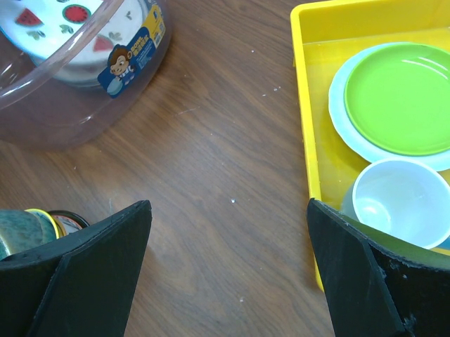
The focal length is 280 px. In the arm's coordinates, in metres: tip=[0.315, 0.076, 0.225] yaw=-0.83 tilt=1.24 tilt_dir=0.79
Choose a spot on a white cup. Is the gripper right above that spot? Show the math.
White cup: pixel (399, 196)
Where the gripper would land: (254, 246)
Offset right in the picture ≈ 0.159 m
Offset up in the picture ≈ 0.043 m
Picture right, in the arm's axes = (cos(yaw), sin(yaw)) = (cos(-0.83), sin(-0.83)) = (0.675, -0.738)
Picture up, in the arm's axes = (-sin(yaw), cos(yaw)) = (0.738, 0.675)
Move = offset right * picture right + offset up * picture up = 0.159 * (0.675, -0.738) + 0.043 * (0.738, 0.675) = (0.139, -0.088) m
New position = tip + move = (0.315, 0.076) + (0.139, -0.088) = (0.454, -0.012) m
Length of the move = sqrt(0.139^2 + (-0.088)^2) = 0.165 m
Lined up (within 0.02 m)? 0.165 >= 0.02, so no
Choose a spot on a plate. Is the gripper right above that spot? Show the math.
Plate: pixel (397, 88)
Where the gripper would land: (254, 246)
Offset right in the picture ≈ 0.188 m
Offset up in the picture ≈ 0.185 m
Picture right, in the arm's axes = (cos(yaw), sin(yaw)) = (cos(-0.83), sin(-0.83)) = (0.675, -0.738)
Picture up, in the arm's axes = (-sin(yaw), cos(yaw)) = (0.738, 0.675)
Move = offset right * picture right + offset up * picture up = 0.188 * (0.675, -0.738) + 0.185 * (0.738, 0.675) = (0.263, -0.014) m
New position = tip + move = (0.315, 0.076) + (0.263, -0.014) = (0.578, 0.062) m
Length of the move = sqrt(0.263^2 + (-0.014)^2) = 0.263 m
Lined up (within 0.02 m)? 0.263 >= 0.02, so no
